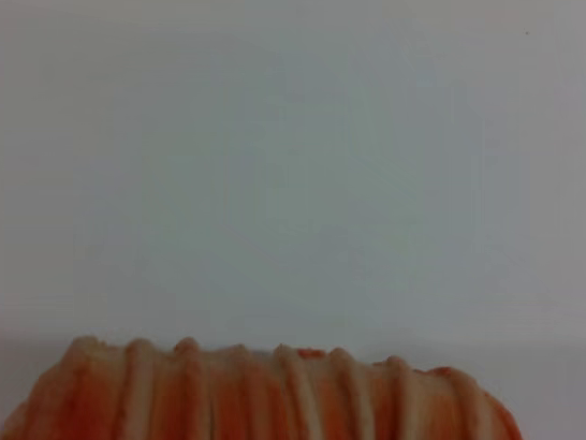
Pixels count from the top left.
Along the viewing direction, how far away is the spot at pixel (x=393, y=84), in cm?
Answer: Depth: 31.9 cm.
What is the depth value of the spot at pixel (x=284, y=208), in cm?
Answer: That's 27.3 cm.
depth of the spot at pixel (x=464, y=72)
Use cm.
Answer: 32.2 cm from the camera.
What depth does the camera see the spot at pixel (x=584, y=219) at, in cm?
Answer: Around 28.0 cm.
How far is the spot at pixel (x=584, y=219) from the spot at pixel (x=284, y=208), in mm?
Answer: 127 mm
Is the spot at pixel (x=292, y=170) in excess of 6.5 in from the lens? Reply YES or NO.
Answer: YES.
